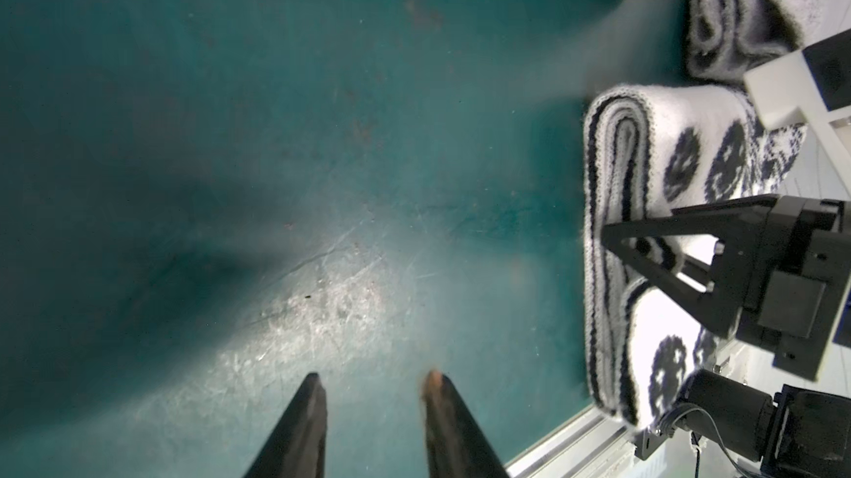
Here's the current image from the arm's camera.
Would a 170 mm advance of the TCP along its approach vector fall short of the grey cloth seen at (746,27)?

Yes

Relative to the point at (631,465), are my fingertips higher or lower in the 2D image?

Higher

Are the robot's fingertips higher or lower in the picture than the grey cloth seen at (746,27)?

Lower

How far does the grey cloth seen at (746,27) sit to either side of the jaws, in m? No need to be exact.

Right by 0.31 m

